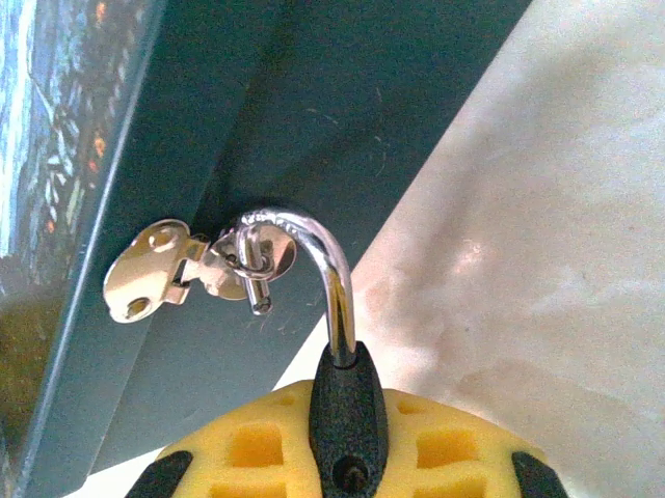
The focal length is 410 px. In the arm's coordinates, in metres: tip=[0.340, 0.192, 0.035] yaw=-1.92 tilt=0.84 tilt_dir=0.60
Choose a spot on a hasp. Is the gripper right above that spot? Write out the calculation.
Hasp: at (156, 271)
Where the gripper would land: (398, 381)
Error right in the image ≈ -0.013 m
Error up in the image ≈ 0.033 m
Image right, in the arm's axes = (cos(yaw), sin(yaw)) = (cos(-1.92), sin(-1.92)) = (-0.342, -0.940)
Image up, in the arm's axes = (-sin(yaw), cos(yaw)) = (0.940, -0.342)
Move = error right × image right + error up × image up = -0.013 × (-0.342, -0.940) + 0.033 × (0.940, -0.342) = (0.035, 0.001) m
New position = tip + move = (0.340, 0.192) + (0.035, 0.001) = (0.375, 0.193) m
Length of the move = √(0.035² + 0.001²) = 0.035 m
Lined up (within 0.02 m)? 0.035 ≥ 0.02, so no
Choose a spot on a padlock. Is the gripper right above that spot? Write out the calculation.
Padlock: at (349, 399)
Where the gripper would land: (398, 381)
Error right in the image ≈ 0.013 m, after correcting for the viewing angle (in raw pixels, the point is left of the landing spot)
Error up in the image ≈ 0.008 m, after correcting for the viewing angle (in raw pixels, the point is below the landing spot)
Image right, in the arm's axes = (cos(yaw), sin(yaw)) = (cos(-1.92), sin(-1.92)) = (-0.342, -0.940)
Image up, in the arm's axes = (-sin(yaw), cos(yaw)) = (0.940, -0.342)
Move = error right × image right + error up × image up = 0.013 × (-0.342, -0.940) + 0.008 × (0.940, -0.342) = (0.003, -0.015) m
New position = tip + move = (0.340, 0.192) + (0.003, -0.015) = (0.343, 0.177) m
Length of the move = √(0.003² + (-0.015)²) = 0.015 m
Lined up (within 0.02 m)? 0.015 < 0.02, so yes
